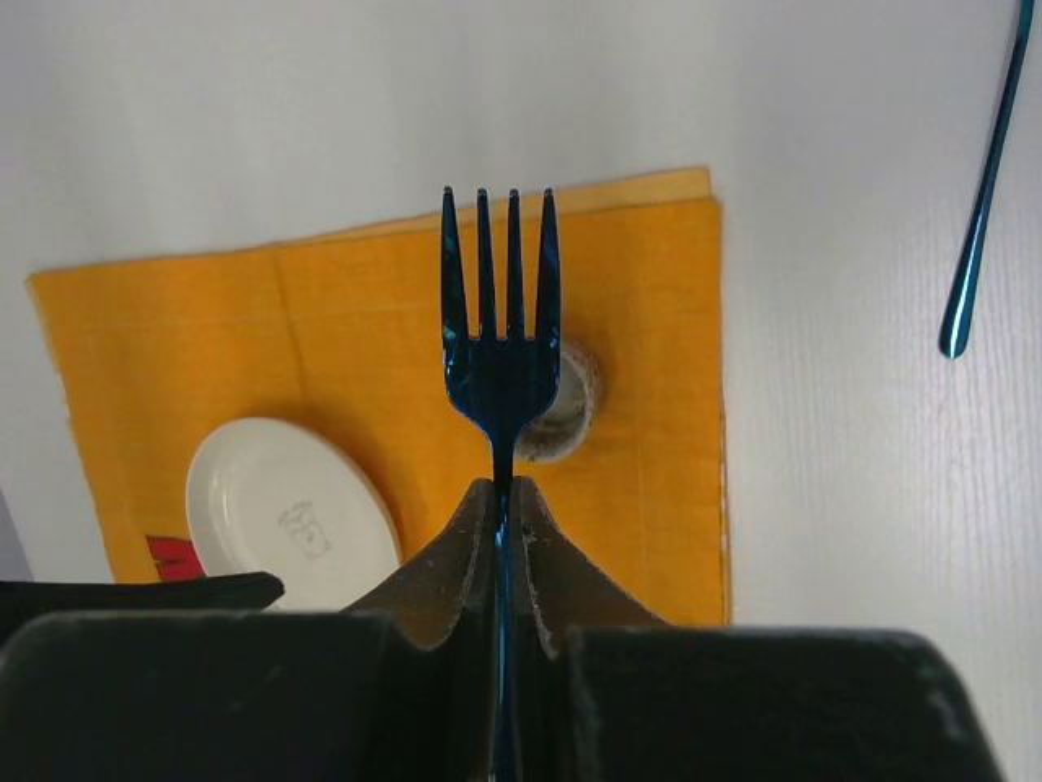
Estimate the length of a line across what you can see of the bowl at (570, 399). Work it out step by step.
Real size ≈ 6.5 cm
Edge pixels: (541, 461), (591, 354)
Size in the image = √((591 − 541)² + (461 − 354)²) = 118 px
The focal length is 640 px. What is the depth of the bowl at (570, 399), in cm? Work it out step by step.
Depth = focal length × real size / size in the image = 640 × 6.5 / 118 = 35.3 cm
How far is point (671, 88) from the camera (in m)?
0.319
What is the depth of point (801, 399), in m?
0.335
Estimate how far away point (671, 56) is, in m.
0.315
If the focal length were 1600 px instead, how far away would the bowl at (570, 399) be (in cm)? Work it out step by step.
Depth = focal length × real size / size in the image = 1600 × 6.5 / 118 = 88.1 cm
